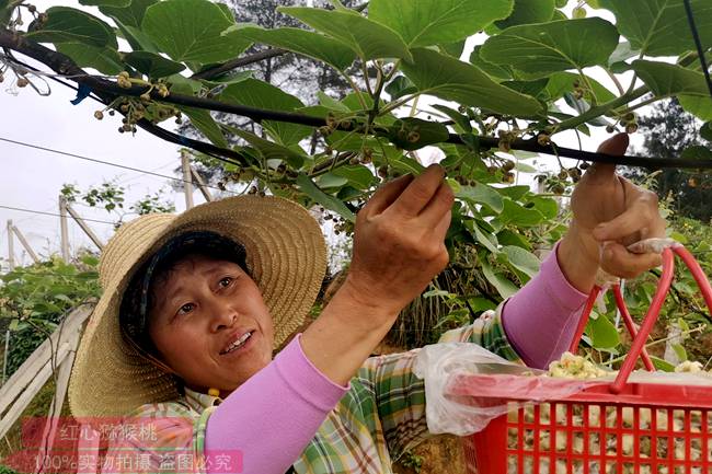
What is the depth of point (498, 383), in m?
0.537
